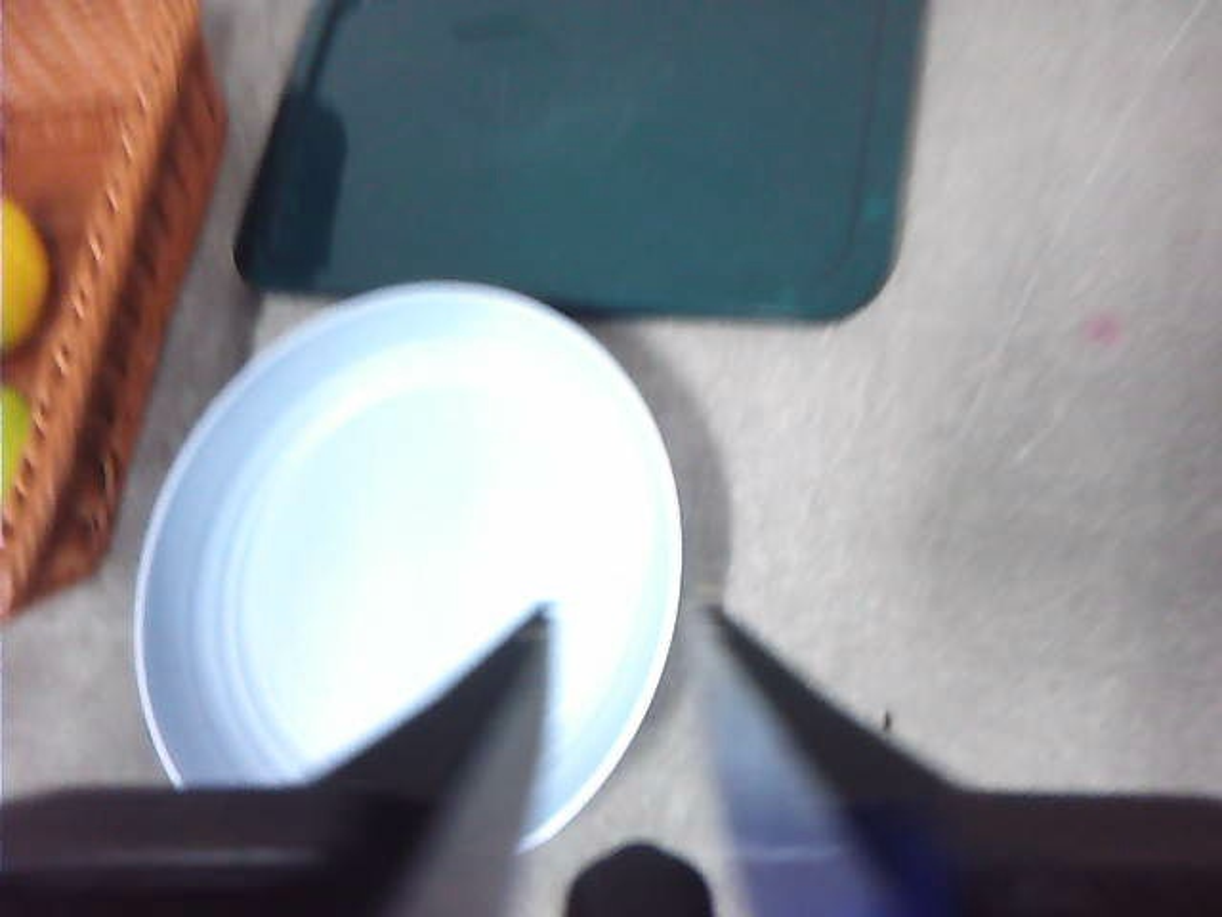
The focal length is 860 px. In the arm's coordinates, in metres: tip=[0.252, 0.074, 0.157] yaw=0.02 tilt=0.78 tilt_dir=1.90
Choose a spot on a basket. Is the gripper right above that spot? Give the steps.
Basket: pixel (138, 287)
Where the gripper would land: (769, 726)
Gap right in the image: about -0.229 m
Gap up in the image: about 0.161 m
Image right, in the arm's axes = (cos(yaw), sin(yaw)) = (cos(0.02), sin(0.02)) = (1.000, 0.020)
Image up, in the arm's axes = (-sin(yaw), cos(yaw)) = (-0.020, 1.000)
Move = gap right * image right + gap up * image up = -0.229 * (1.000, 0.020) + 0.161 * (-0.020, 1.000) = (-0.232, 0.156) m
New position = tip + move = (0.252, 0.074) + (-0.232, 0.156) = (0.020, 0.230) m
Distance to move = sqrt((-0.232)^2 + 0.156^2) = 0.280 m
Lined up (within 0.02 m)? 0.280 >= 0.02, so no
